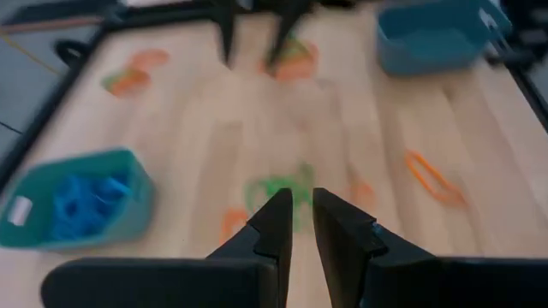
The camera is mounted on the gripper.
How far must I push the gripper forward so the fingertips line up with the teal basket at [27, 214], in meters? Close to 0.187m.
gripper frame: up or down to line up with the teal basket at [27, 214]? Move the gripper down.
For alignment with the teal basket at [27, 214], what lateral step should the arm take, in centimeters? Looks like 30.8cm left.
